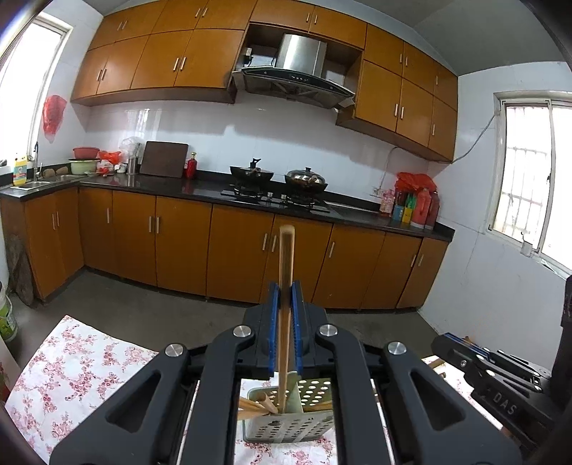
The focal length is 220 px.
3 m: is the spot at pixel 131,246 farther than that from the camera?
A) No B) Yes
Answer: A) No
Need depth of the spot at pixel 306,264 from the camera.
A) 2.44 m B) 4.15 m C) 7.07 m D) 1.43 m
Answer: D) 1.43 m
Which is at less depth: the spot at pixel 256,77 or the spot at pixel 289,112?
A) the spot at pixel 256,77 B) the spot at pixel 289,112
Answer: A) the spot at pixel 256,77
Give the 3D distance separating the spot at pixel 306,264 and the spot at pixel 256,77.
A) 5.52 m B) 1.29 m C) 2.67 m
Answer: B) 1.29 m
Compare the spot at pixel 202,250 with the spot at pixel 246,116: which one is closer to the camera?
A) the spot at pixel 202,250 B) the spot at pixel 246,116
Answer: A) the spot at pixel 202,250
Tell me the distance between the spot at pixel 289,112 and the spot at pixel 358,137.
A) 0.64 m B) 0.41 m
Answer: A) 0.64 m
how far away is the spot at pixel 358,137 from the camera in this shot
A) 3.38 m B) 1.76 m
Answer: B) 1.76 m
Straight-line distance, the spot at pixel 246,116 to the spot at pixel 202,250?
A) 1.12 m B) 1.70 m
Answer: A) 1.12 m
